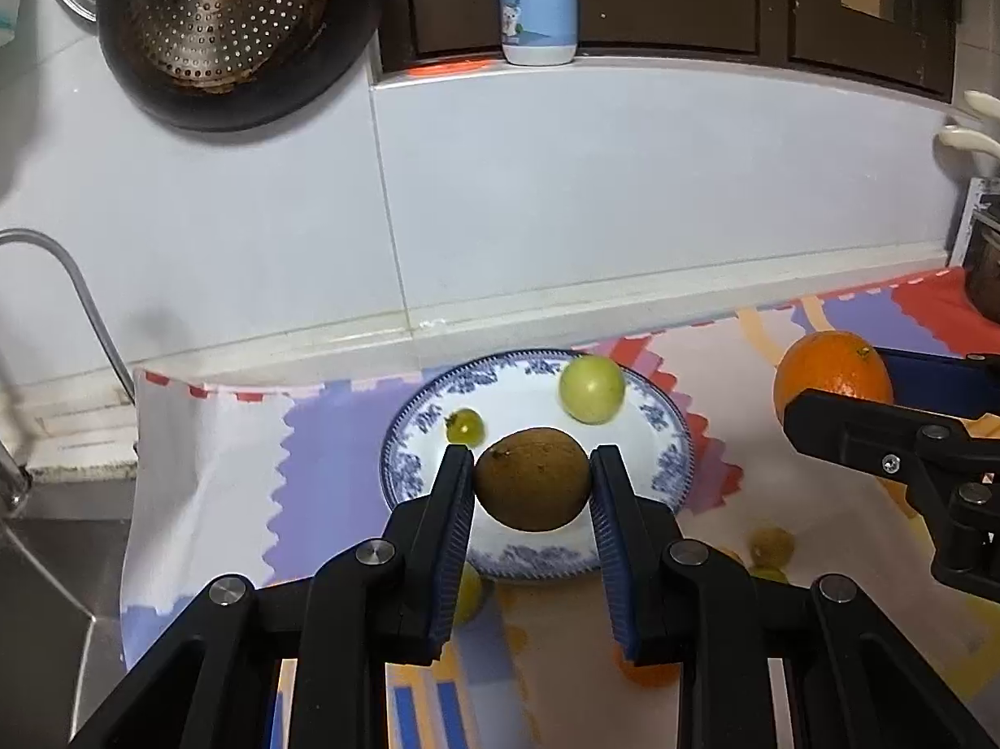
Out of the brown fruit at (532, 485) and the blue-rimmed plate at (662, 423), which is closer in?
brown fruit

Depth of the small green fruit at (465, 423) from the viewer, in m? Number only.
0.35

how wide would u say the pale green fruit at (590, 390) is
Report lengths in m. Number only.
0.05

Say the depth of the pale green fruit at (590, 390). Report lengths in m. Number only.
0.35

what is distance between the brown fruit at (532, 485) and the pale green fruit at (590, 390)
Report lengths in m. Number only.
0.24

